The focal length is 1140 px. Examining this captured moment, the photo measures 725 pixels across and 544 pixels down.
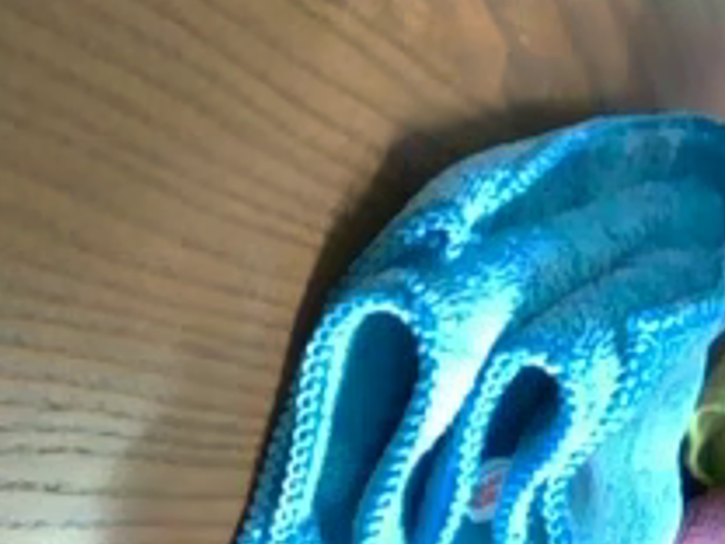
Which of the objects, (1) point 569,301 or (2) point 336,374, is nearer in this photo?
(2) point 336,374

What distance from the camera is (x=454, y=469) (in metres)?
0.202

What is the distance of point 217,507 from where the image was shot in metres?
0.195

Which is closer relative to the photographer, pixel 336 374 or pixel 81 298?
pixel 81 298

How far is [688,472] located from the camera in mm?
503

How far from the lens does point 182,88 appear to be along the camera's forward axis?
142 millimetres

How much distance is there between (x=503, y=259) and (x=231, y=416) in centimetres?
5.3

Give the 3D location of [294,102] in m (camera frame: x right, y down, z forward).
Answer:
(-0.010, -0.025, 0.164)

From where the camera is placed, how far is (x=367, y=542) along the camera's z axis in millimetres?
194

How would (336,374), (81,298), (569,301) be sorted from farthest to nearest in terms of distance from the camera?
(569,301), (336,374), (81,298)

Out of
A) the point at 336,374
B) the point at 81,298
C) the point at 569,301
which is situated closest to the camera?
the point at 81,298

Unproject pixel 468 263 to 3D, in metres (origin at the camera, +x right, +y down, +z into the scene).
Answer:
(0.016, -0.002, 0.189)

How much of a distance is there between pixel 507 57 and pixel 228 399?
85 millimetres

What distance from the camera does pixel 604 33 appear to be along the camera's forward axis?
252mm

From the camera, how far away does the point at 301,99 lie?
165mm

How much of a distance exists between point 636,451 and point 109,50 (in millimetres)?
160

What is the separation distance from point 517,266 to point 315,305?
0.035m

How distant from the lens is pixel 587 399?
0.206 meters

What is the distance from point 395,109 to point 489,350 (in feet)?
0.141

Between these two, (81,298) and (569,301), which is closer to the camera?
(81,298)

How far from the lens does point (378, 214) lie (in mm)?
200

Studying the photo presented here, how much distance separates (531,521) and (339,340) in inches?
2.40

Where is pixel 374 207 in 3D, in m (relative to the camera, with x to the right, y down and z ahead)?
(0.001, -0.011, 0.197)
